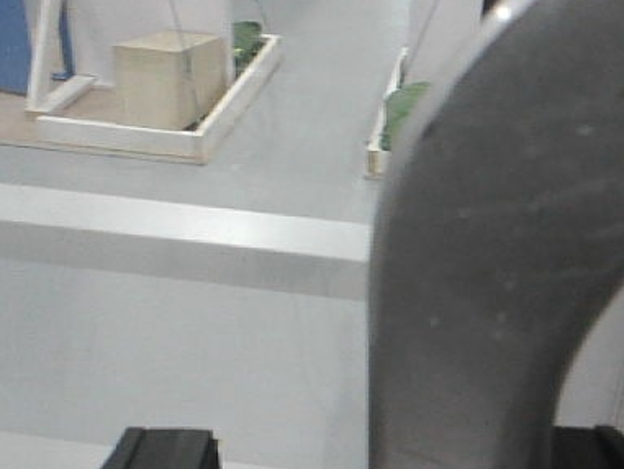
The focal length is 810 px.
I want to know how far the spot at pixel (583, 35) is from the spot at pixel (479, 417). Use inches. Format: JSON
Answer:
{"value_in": 1.5}
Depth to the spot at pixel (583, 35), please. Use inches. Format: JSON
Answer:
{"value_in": 2.3}
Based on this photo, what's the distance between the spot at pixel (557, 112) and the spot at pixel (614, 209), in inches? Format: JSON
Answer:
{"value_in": 0.4}
